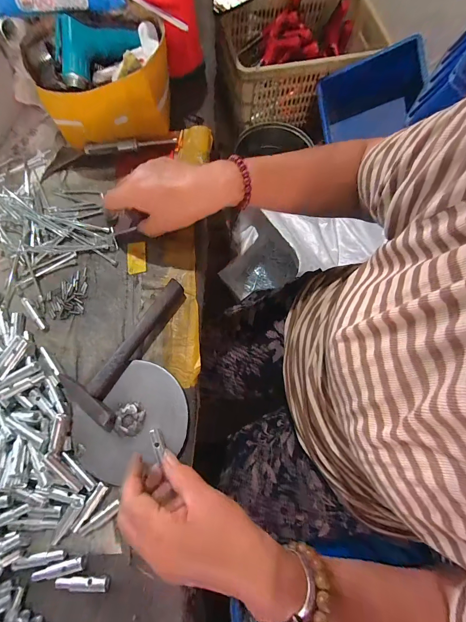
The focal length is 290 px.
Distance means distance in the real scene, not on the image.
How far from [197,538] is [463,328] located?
25.6 cm

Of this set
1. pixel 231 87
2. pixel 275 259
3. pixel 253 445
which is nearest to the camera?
pixel 253 445

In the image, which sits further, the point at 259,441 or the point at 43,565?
the point at 259,441

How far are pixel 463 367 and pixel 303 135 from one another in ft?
3.677

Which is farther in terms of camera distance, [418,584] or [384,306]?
[418,584]

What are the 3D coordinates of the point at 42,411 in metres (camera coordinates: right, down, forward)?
(-0.213, 0.112, 0.326)

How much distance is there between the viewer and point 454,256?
0.709 feet

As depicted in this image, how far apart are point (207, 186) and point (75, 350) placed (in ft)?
0.819

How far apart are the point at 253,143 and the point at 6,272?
3.179ft

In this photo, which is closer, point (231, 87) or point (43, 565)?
point (43, 565)

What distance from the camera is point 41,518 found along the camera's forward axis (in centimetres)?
30.4

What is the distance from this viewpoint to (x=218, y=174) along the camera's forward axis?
314 millimetres

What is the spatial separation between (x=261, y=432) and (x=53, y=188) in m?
0.515

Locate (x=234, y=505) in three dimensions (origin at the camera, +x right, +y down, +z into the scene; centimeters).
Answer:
(0.1, 17.7, 27.0)

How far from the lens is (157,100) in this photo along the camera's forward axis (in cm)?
38.8

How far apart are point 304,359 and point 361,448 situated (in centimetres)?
14.8

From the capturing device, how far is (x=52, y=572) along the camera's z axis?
0.956 feet

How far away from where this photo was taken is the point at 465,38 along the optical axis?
78.3cm

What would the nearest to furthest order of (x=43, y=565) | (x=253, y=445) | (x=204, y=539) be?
(x=204, y=539) < (x=43, y=565) < (x=253, y=445)

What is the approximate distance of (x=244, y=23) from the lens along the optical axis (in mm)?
1177

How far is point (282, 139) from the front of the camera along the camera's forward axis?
3.546 ft

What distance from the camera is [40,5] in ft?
1.074

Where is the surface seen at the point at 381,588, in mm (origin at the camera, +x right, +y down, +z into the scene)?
(142, 265, 287)
